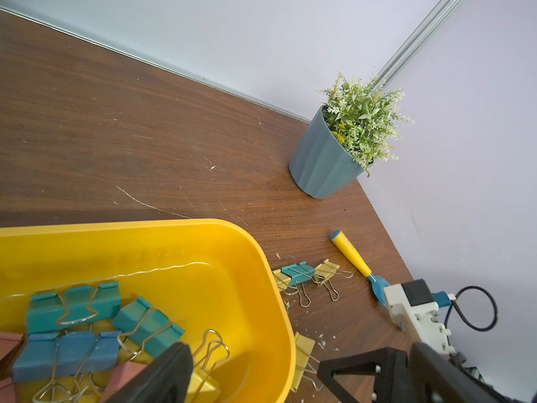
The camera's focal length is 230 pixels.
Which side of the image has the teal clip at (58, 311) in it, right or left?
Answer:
left
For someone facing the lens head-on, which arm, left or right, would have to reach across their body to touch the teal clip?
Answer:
left
